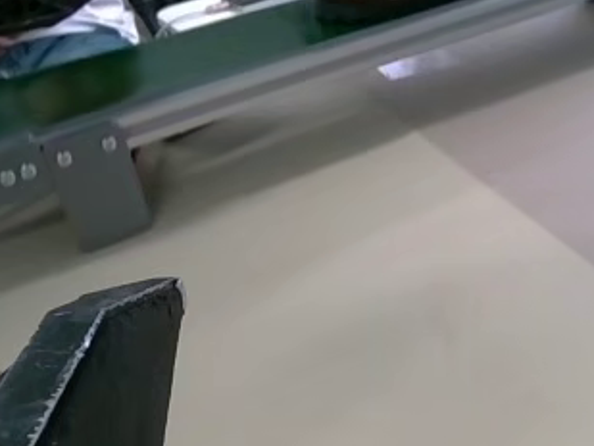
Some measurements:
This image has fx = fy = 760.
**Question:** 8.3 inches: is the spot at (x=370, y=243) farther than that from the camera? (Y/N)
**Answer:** Y

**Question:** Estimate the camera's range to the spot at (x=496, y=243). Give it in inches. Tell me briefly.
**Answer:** Relative to the camera, the spot at (x=496, y=243) sits at a depth of 14.5 inches.

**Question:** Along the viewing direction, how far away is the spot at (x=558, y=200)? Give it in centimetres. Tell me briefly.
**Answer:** The estimated depth of the spot at (x=558, y=200) from the camera is 39.0 centimetres.

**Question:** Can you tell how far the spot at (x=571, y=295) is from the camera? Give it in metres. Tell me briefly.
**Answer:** The spot at (x=571, y=295) appears at a camera distance of 0.326 metres.

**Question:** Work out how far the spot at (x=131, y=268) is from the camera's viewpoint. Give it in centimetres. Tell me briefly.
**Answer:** The spot at (x=131, y=268) is at a depth of 39.2 centimetres.

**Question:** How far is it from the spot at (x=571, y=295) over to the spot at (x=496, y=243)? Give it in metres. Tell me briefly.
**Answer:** As the crow flies, the spot at (x=571, y=295) to the spot at (x=496, y=243) is 0.052 metres.

